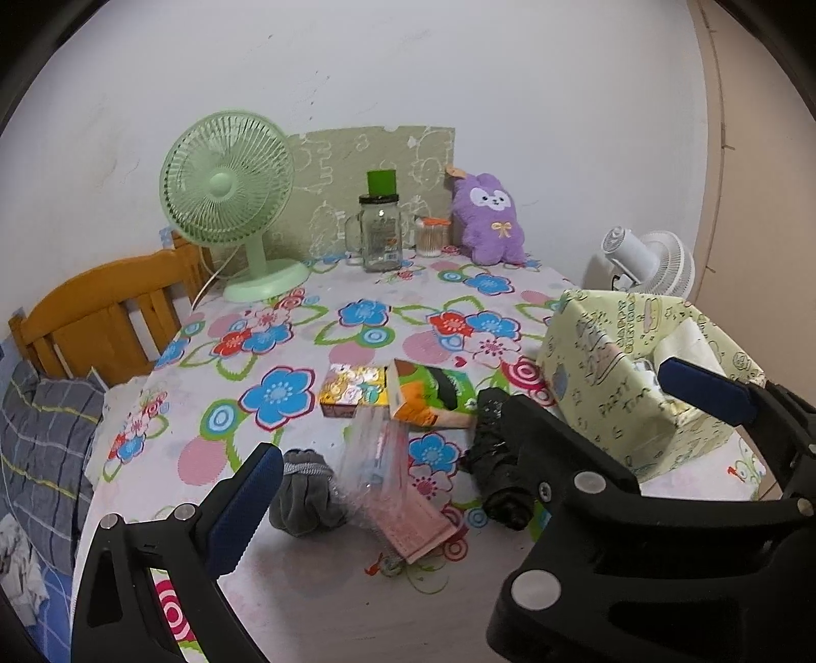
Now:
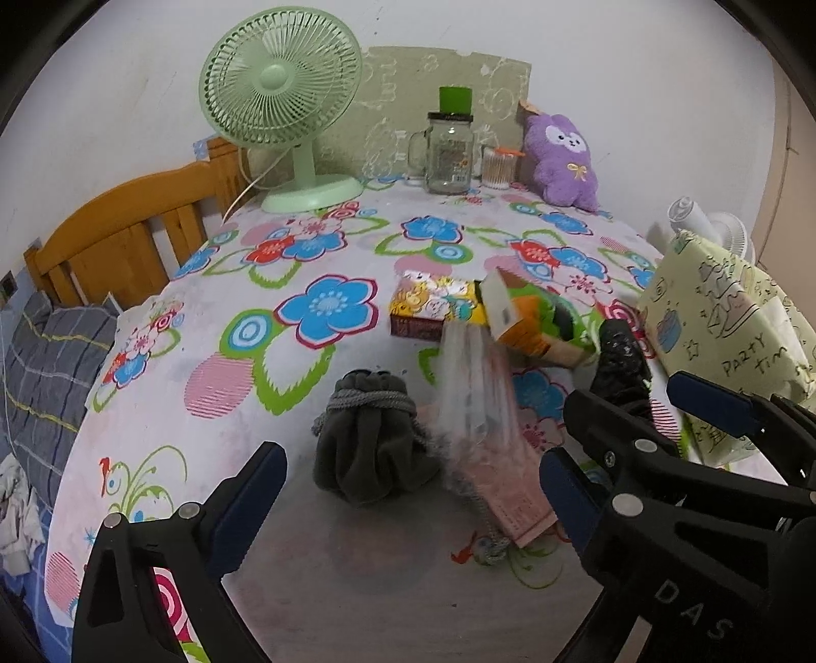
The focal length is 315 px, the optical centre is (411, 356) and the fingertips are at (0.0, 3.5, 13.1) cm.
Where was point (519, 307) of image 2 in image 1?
[404, 393]
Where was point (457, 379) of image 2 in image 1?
[356, 451]
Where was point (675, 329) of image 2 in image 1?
[564, 379]
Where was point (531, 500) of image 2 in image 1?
[417, 530]
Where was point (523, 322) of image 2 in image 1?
[407, 403]
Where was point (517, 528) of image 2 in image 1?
[406, 550]
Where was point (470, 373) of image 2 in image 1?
[367, 445]
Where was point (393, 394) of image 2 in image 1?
[313, 465]
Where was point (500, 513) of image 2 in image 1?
[393, 540]
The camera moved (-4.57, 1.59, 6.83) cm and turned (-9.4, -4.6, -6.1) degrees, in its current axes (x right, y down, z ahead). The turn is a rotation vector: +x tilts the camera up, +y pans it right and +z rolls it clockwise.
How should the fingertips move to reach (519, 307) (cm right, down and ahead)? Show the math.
In image 1: (404, 393)
Lens distortion: small
With the camera's turn undone = (404, 393) rotated by (9.4, 4.6, 6.1) degrees = (428, 342)
Parallax in x = 428 − 519 = -91 px
Pixels from centre = 428 − 411 = 17 px
Depth = (focal length × move right − pixels from centre × move ahead) ÷ parallax = (315 × (-4.57) − 17 × 6.83) ÷ (-91) = (-1439.55 − 116.11) ÷ (-91) = -1555.66 ÷ (-91) = 17.1 cm
Right of the camera ≈ 6.2 cm
Down from the camera ≈ -2.8 cm
From the fingertips = (right, down, depth) − fingertips = (6.2, -2.8, 17.1) − (0.0, 3.5, 13.1) = (6.2, -6.3, 4.0) cm
Would closing now pinch that exact spot? no
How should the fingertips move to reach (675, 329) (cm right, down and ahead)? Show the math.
In image 1: (564, 379)
Lens distortion: too large to triangulate
Depth ≈ 17.3 cm
Right of the camera ≈ 19.7 cm
Down from the camera ≈ -2.0 cm
From the fingertips = (right, down, depth) − fingertips = (19.7, -2.0, 17.3) − (0.0, 3.5, 13.1) = (19.7, -5.5, 4.2) cm
Would closing now pinch that exact spot? no
